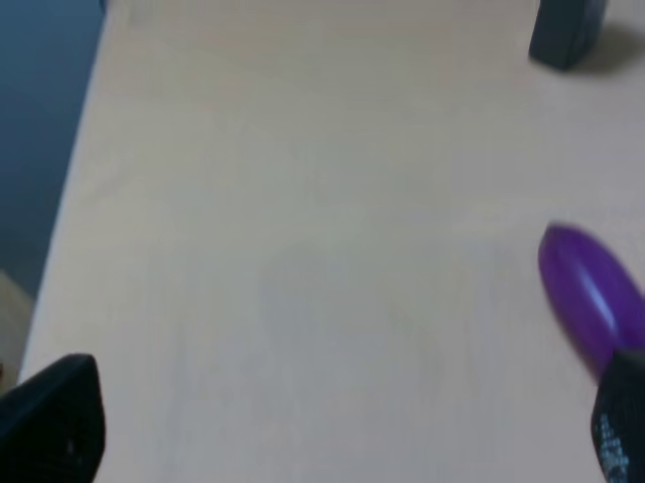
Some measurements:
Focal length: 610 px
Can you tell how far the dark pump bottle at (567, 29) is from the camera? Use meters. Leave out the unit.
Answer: 0.484
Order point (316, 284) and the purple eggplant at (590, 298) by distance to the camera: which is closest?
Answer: purple eggplant at (590, 298)
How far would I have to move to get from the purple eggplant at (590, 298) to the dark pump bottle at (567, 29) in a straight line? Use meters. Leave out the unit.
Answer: 0.241
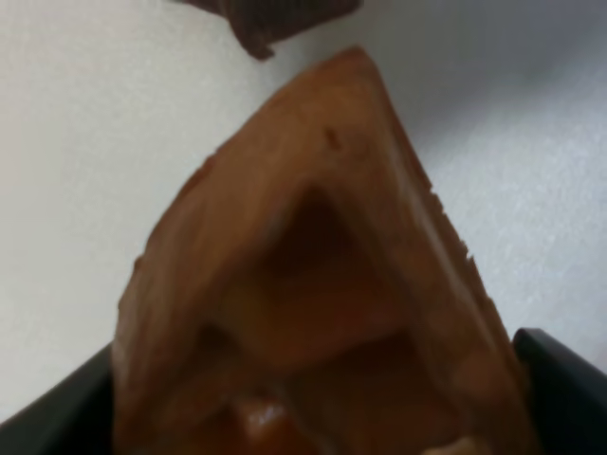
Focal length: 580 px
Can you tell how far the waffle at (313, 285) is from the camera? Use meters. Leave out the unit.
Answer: 0.081
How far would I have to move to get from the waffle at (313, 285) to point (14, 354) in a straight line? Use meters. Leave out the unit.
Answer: 0.178
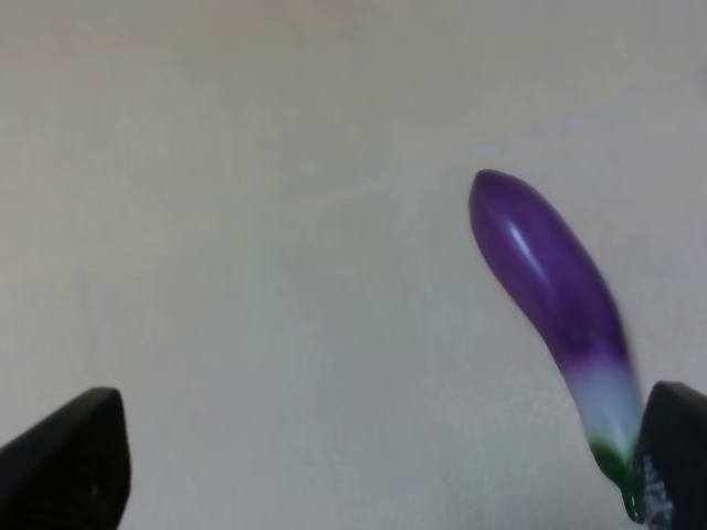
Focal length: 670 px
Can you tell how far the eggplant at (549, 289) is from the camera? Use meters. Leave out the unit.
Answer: 0.353
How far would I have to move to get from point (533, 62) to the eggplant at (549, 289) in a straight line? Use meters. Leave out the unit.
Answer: 0.164
